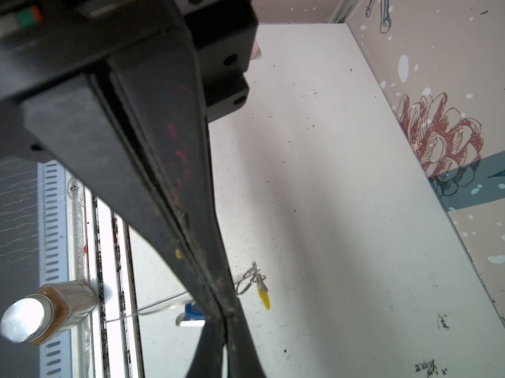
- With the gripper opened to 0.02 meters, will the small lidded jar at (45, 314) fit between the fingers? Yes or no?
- No.
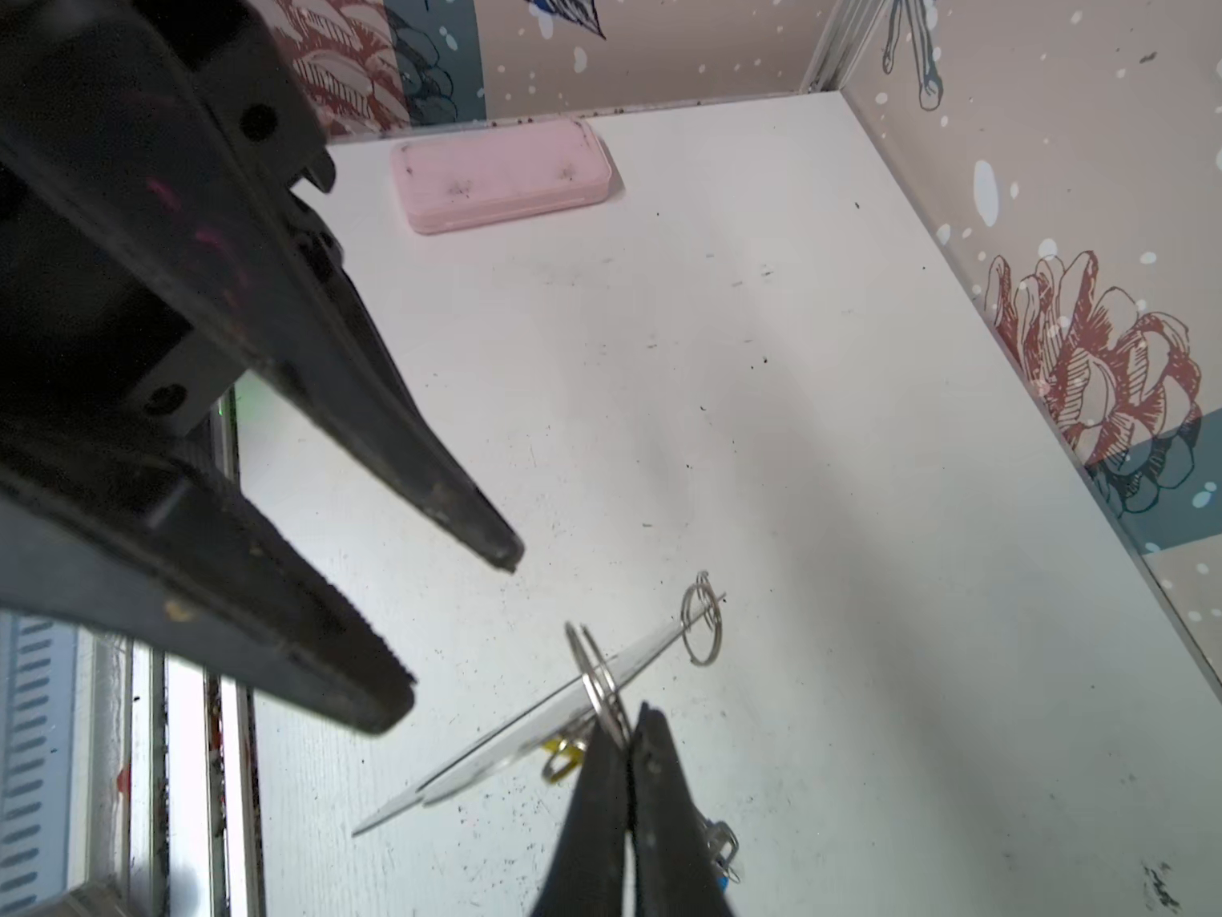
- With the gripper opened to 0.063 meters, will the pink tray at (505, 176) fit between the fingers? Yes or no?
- No.
